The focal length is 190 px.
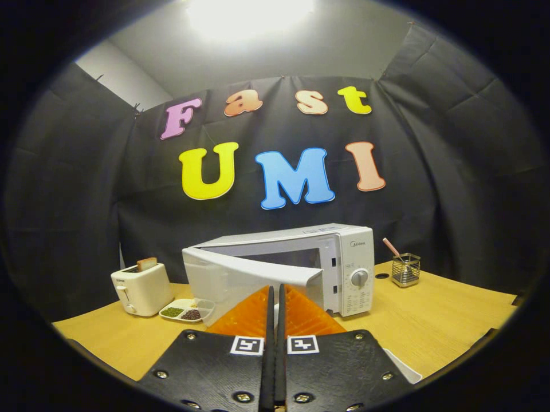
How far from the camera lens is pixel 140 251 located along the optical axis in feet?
2.72

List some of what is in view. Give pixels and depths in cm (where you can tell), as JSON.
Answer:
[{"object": "half-open microwave door", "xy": [246, 274]}, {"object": "white microwave", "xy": [307, 260]}, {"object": "white toaster", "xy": [141, 289], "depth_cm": 39.4}, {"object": "wooden table", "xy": [451, 321]}, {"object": "wire utensil holder", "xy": [405, 269]}, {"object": "divided dish", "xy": [188, 310], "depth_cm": 44.6}]

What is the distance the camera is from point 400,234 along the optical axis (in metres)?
0.74

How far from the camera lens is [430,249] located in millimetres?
671

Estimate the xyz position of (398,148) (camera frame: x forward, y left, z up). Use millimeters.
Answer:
(803, -654, 362)

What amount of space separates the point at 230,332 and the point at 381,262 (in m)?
0.89

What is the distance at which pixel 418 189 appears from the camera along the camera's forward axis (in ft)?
2.46

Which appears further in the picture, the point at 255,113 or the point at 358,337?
the point at 255,113

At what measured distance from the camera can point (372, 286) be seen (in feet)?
1.10

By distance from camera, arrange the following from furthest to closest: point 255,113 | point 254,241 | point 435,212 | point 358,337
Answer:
point 255,113
point 435,212
point 254,241
point 358,337

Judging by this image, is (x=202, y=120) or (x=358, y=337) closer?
(x=358, y=337)

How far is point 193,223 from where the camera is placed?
84.7 centimetres

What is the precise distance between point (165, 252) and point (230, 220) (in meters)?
0.42

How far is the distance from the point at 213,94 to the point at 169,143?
47.1cm

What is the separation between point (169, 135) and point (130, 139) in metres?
0.36

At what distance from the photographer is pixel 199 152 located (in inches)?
35.18

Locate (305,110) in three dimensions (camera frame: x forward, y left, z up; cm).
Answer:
(90.0, -16.1, 60.8)

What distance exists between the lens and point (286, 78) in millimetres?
955
